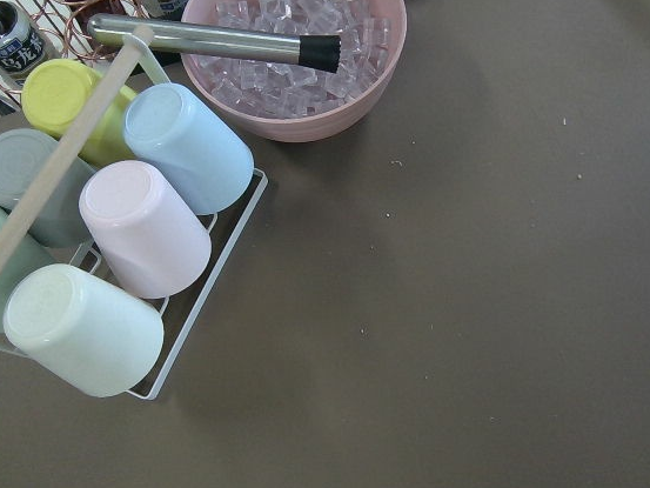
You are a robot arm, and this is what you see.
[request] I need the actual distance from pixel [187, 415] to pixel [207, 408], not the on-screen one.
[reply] It comes to 0.018 metres.
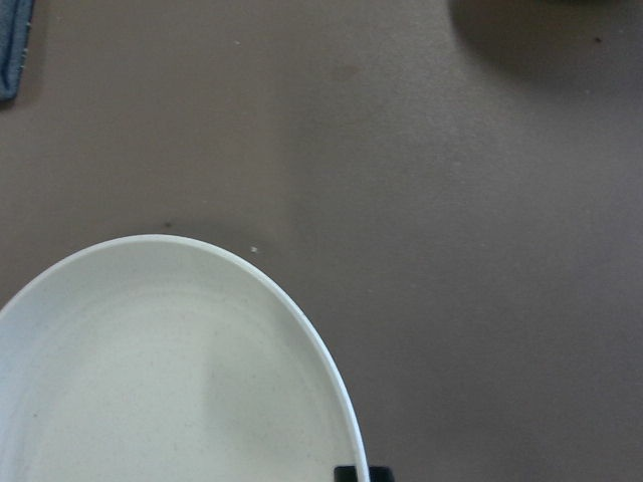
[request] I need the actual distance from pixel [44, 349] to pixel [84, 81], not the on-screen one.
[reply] It comes to 0.150 metres.
